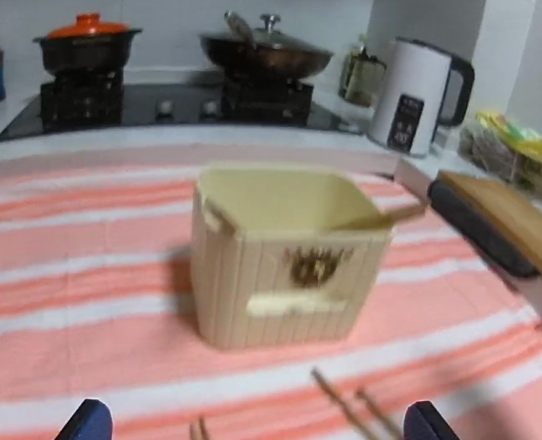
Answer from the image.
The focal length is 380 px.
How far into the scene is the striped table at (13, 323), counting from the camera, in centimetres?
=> About 29.7 cm from the camera.
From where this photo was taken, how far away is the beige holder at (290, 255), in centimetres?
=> 28.0 cm or so.
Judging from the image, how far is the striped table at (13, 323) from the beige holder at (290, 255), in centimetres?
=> It's about 27.2 cm.
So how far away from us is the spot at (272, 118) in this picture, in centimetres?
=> That's 77.5 cm.
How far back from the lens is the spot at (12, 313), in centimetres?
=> Roughly 30.7 cm from the viewpoint.
